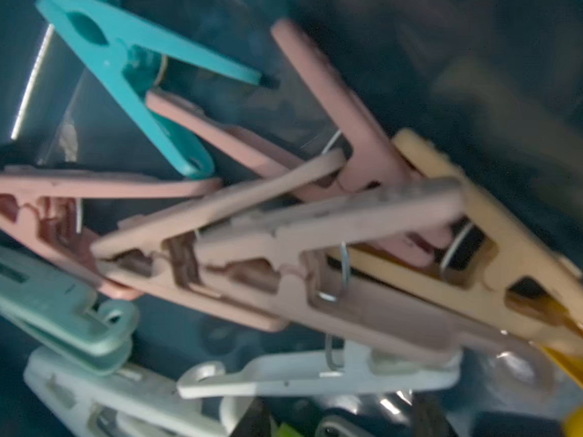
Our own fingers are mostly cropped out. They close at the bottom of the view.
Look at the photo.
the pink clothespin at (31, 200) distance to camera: 3.6 in
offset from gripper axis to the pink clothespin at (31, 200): left 3.2 in, up 2.1 in
